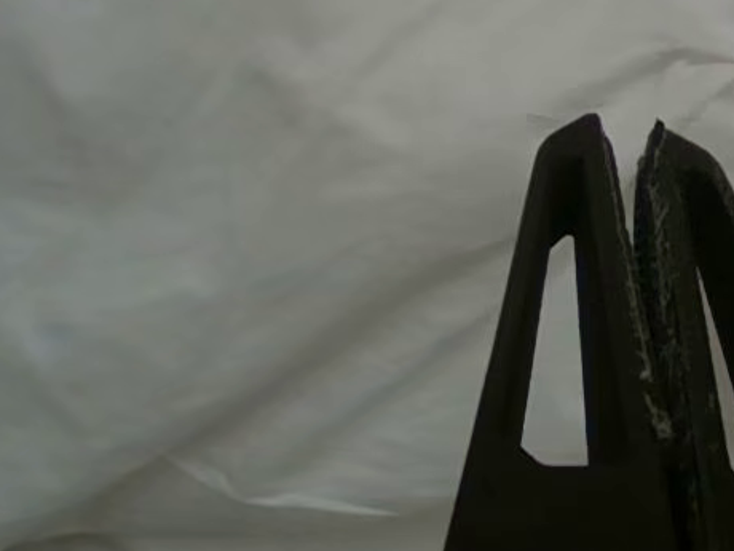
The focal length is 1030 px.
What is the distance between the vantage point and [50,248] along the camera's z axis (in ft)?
1.128

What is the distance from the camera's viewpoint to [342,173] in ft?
1.014

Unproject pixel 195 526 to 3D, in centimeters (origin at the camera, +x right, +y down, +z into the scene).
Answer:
(-6.3, 9.5, 42.0)

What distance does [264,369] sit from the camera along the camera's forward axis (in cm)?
33.9

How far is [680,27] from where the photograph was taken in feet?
1.030

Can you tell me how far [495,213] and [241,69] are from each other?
0.087m

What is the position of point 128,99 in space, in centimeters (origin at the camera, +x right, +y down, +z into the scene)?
(-7.0, -5.4, 32.5)

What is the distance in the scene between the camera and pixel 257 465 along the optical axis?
389 millimetres

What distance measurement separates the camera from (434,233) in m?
0.309

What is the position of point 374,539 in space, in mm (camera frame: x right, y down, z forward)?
(5, 112, 457)

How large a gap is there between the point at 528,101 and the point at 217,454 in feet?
0.588

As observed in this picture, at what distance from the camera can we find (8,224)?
34.5cm

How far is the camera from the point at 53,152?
33.5 cm

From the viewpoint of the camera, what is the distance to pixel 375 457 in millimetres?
379
